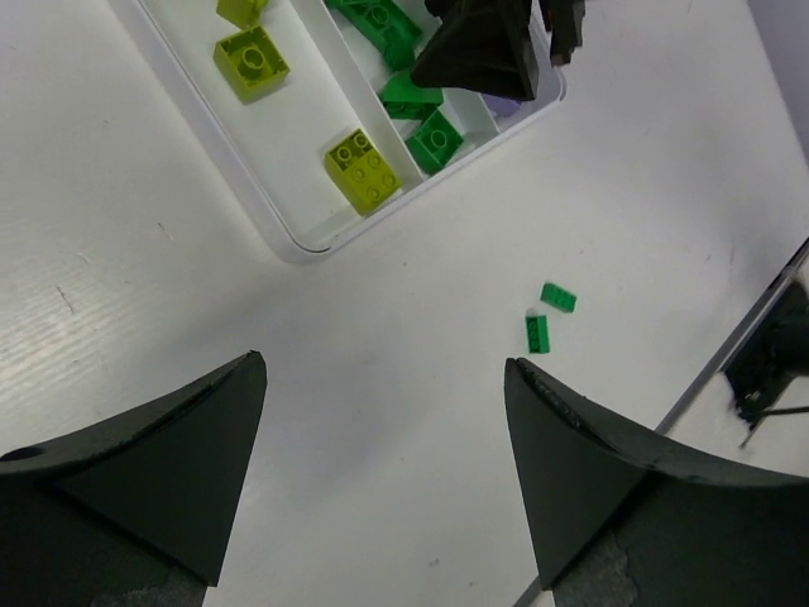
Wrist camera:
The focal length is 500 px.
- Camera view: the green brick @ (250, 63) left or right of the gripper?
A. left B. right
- A. left
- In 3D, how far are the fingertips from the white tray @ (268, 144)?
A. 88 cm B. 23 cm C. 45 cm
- B. 23 cm
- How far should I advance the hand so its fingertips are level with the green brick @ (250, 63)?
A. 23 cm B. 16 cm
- A. 23 cm
